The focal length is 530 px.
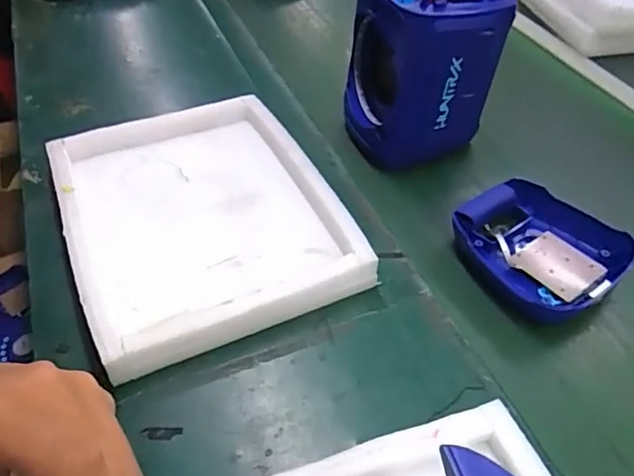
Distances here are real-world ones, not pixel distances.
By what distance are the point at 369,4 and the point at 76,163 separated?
0.418m

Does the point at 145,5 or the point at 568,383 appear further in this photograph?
the point at 145,5

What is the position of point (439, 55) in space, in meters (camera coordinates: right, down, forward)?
(0.143, -0.213, 0.623)

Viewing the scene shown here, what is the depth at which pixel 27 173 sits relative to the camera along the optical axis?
0.693m

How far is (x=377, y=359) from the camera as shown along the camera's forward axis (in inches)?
20.54

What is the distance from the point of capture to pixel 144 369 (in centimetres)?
50.0

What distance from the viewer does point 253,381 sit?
504 mm

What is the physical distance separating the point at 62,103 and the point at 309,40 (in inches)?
19.83

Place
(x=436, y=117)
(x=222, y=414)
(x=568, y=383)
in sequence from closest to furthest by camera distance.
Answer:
(x=222, y=414) < (x=568, y=383) < (x=436, y=117)

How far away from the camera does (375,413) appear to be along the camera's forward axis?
1.596 ft

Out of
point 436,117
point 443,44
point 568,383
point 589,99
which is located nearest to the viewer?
point 568,383

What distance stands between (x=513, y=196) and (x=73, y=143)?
55.1 centimetres

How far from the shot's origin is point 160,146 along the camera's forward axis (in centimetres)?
71.9

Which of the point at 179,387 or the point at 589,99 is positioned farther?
the point at 589,99

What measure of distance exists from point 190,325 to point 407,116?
15.21 inches

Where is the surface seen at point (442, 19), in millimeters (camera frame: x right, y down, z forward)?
(140, -244, 594)

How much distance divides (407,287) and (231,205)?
232 mm

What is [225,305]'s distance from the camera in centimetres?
51.0

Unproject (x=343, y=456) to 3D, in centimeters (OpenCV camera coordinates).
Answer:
(2.0, 17.0, 41.5)

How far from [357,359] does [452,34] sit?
1.245ft

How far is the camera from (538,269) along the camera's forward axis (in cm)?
60.0

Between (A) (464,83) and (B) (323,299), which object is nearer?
(B) (323,299)

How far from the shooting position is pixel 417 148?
28.21 inches
